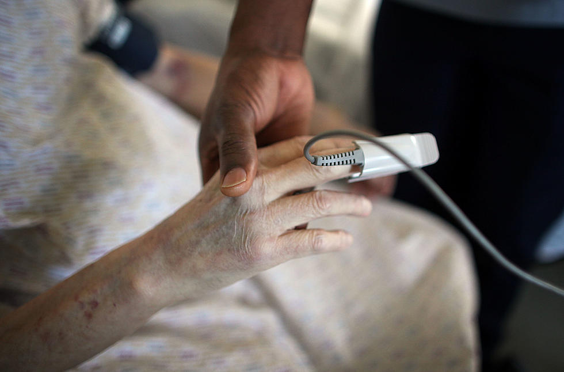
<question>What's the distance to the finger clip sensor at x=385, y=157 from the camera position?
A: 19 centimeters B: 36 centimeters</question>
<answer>B: 36 centimeters</answer>
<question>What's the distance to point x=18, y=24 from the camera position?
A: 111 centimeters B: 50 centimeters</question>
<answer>B: 50 centimeters</answer>
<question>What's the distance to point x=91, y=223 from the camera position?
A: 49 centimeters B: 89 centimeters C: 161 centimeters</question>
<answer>A: 49 centimeters</answer>
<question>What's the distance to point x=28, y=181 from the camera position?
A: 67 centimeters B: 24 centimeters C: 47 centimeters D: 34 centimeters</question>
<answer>C: 47 centimeters</answer>
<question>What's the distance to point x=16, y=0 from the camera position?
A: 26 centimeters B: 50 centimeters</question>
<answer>B: 50 centimeters</answer>
